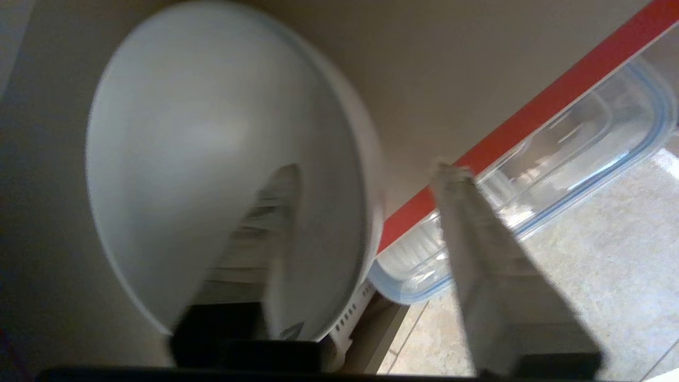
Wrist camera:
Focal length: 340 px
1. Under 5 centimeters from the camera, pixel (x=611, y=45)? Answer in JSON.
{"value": false}
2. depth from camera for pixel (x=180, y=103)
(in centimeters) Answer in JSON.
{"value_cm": 13.6}
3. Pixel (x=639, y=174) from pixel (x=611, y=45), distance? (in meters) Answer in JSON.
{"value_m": 0.547}
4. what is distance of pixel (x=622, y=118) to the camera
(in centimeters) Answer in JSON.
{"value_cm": 26.3}
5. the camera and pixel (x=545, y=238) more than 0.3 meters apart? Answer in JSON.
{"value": true}
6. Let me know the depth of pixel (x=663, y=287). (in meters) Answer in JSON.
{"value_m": 0.514}
